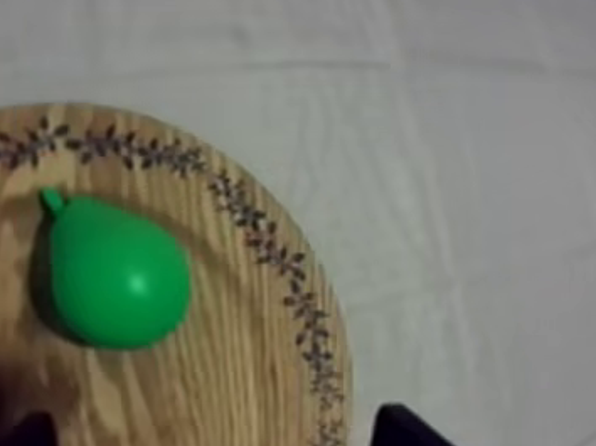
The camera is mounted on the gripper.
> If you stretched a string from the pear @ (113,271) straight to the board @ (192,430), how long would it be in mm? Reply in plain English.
The distance is about 104 mm.
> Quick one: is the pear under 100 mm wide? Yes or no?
Yes.
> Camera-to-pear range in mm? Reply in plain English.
Approximately 313 mm.
